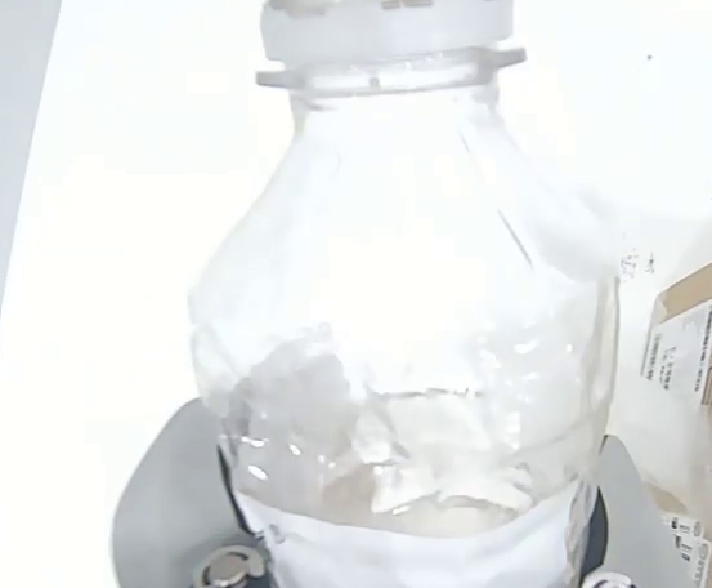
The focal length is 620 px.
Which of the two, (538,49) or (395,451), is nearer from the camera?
(395,451)

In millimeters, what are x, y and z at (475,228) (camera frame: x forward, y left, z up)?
(74, -14, 7)

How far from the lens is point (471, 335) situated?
71mm

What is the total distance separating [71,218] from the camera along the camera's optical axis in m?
0.444

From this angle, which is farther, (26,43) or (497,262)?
(26,43)

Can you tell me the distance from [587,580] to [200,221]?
0.388 meters

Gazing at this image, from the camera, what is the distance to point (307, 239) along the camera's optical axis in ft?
0.249

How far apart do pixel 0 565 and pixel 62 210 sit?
238 millimetres

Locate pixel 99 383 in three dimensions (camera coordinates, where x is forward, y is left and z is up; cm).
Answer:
(42.0, 16.8, -5.8)

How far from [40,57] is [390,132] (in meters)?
1.256

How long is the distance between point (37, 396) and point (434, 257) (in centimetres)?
41.8

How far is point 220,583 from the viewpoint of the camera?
0.087m

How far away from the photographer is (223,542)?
95mm

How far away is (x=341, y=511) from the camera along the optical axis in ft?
0.240

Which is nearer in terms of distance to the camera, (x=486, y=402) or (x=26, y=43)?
(x=486, y=402)

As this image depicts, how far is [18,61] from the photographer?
3.825 ft

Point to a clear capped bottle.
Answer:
(403, 304)

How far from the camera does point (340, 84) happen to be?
0.077 m
